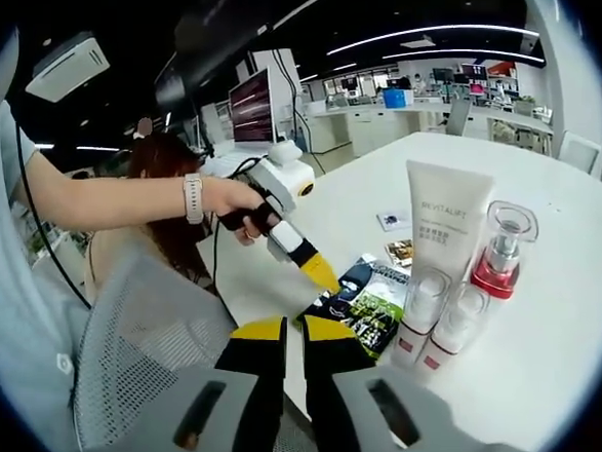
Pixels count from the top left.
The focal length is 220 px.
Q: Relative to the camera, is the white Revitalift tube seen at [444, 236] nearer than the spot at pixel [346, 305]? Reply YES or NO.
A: YES
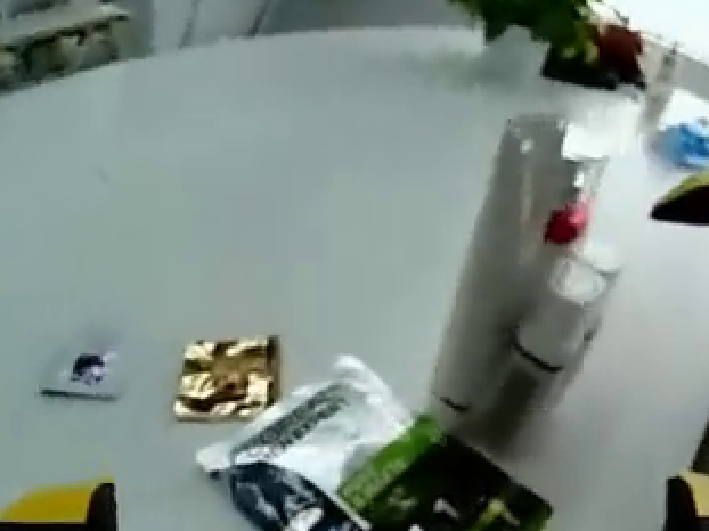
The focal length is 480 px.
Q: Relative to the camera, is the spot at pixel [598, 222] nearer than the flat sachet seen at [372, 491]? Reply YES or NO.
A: NO
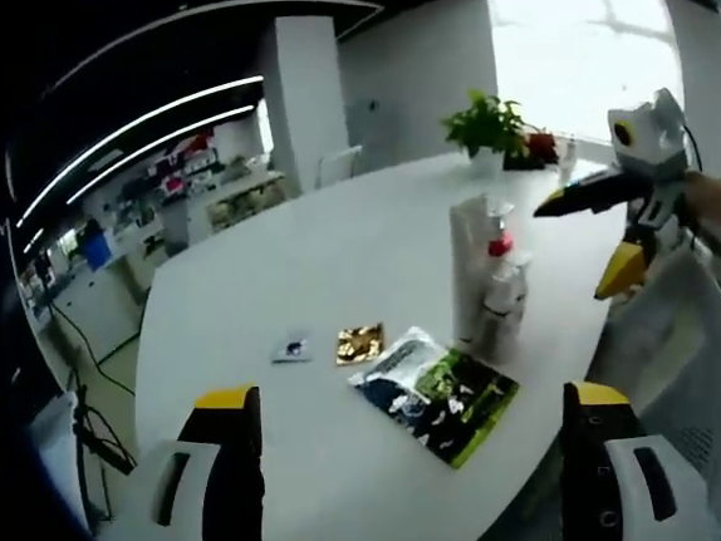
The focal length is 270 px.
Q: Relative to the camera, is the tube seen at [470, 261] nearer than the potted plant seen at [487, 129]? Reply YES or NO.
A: YES
